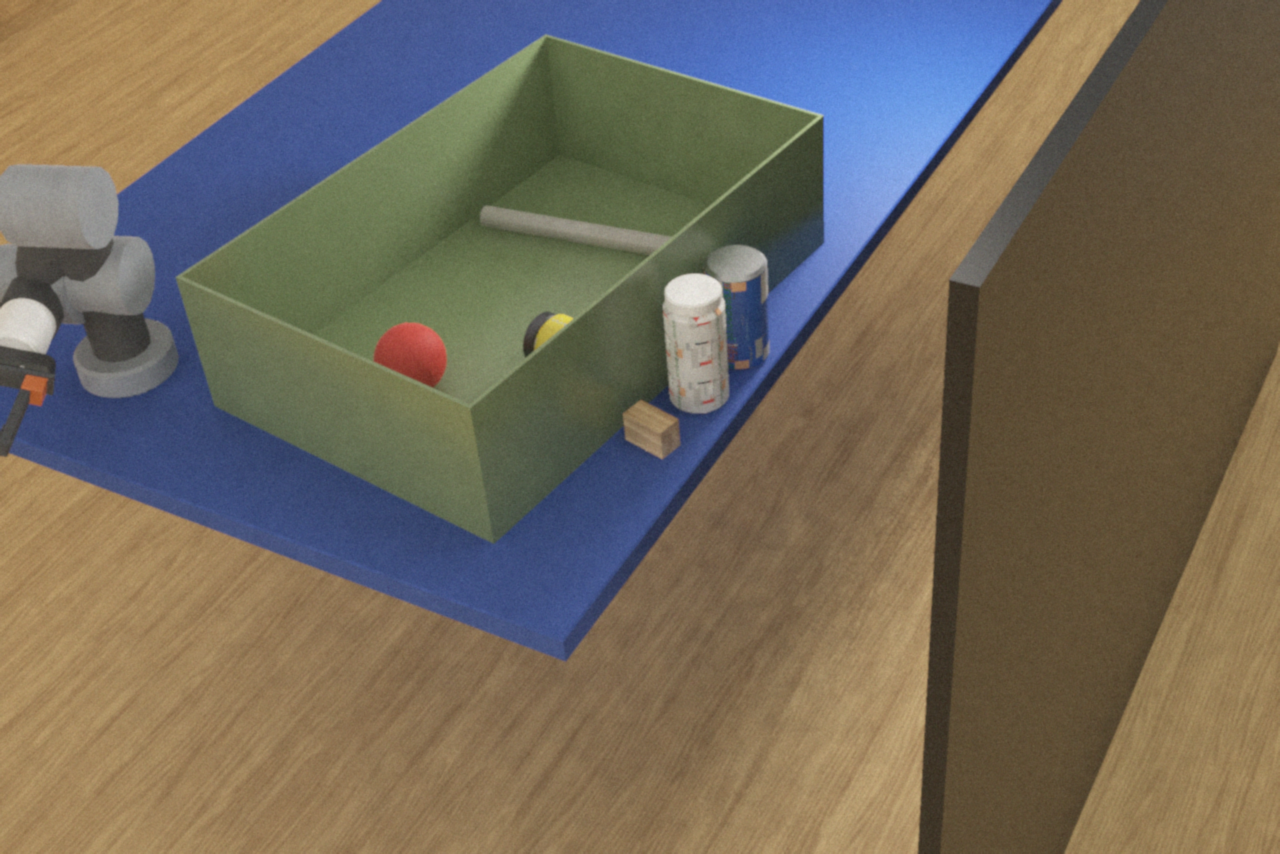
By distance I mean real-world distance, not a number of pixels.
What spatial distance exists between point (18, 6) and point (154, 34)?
0.365m

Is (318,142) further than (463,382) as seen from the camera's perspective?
Yes

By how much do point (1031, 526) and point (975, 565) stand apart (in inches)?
6.57

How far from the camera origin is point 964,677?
1.317 metres

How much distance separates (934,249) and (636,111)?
1.279m

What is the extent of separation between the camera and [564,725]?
236.8cm

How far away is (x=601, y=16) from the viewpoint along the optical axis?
97.30 inches

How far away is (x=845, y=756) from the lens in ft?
7.514

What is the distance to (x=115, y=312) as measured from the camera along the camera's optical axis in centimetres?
179.6

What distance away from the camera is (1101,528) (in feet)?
5.636

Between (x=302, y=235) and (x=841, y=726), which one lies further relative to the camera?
(x=841, y=726)

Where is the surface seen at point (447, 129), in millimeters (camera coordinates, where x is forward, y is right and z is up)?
(1976, -226, 349)

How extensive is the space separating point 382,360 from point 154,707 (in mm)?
940

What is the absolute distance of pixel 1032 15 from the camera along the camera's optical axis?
7.799 ft

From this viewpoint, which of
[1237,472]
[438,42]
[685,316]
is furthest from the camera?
[1237,472]

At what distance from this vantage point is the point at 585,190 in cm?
210.3

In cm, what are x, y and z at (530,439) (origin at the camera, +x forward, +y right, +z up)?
(161.9, -10.5, -1.2)
